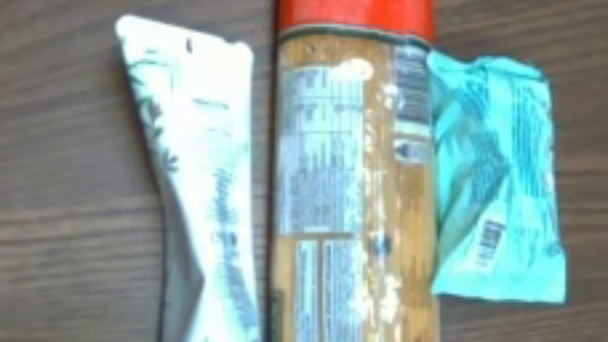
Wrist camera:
In normalised coordinates running from -1 at the right edge to +1 at the left edge, is the green packet located at (x=502, y=244)'s horizontal coordinate negative or positive?
[1] negative
[2] positive
1
If a banner gradually covered the image from the top down, which of the green packet located at (x=502, y=244) or the tube located at (x=188, y=65) would be hidden first?
[1] the tube
[2] the green packet
1
Hauling the tube located at (x=188, y=65) over to the green packet located at (x=502, y=244), which side of the tube located at (x=188, y=65) is the leading side, left or right?
[1] right
[2] left
1
Sweeping a ruler's edge bottom-to-top across the picture, which object does it meet first, the green packet located at (x=502, y=244) or the tube located at (x=188, y=65)?
[1] the tube
[2] the green packet
2
